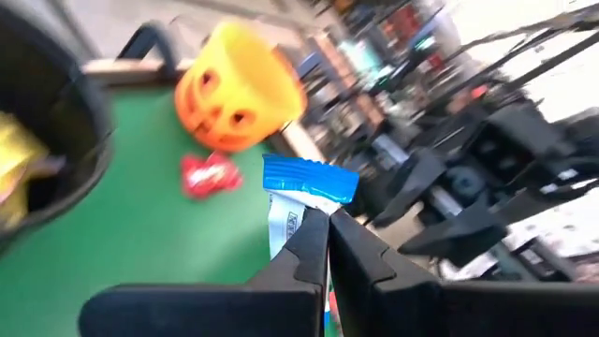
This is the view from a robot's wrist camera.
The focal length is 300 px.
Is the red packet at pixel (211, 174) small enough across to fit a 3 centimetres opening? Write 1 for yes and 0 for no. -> 0
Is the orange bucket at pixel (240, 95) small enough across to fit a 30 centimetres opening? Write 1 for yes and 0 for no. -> 1
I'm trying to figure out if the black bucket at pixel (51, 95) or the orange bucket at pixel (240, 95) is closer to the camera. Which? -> black bucket
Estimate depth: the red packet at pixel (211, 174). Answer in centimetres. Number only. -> 41.4
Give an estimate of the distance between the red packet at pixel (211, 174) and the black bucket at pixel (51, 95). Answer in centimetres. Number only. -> 20.6
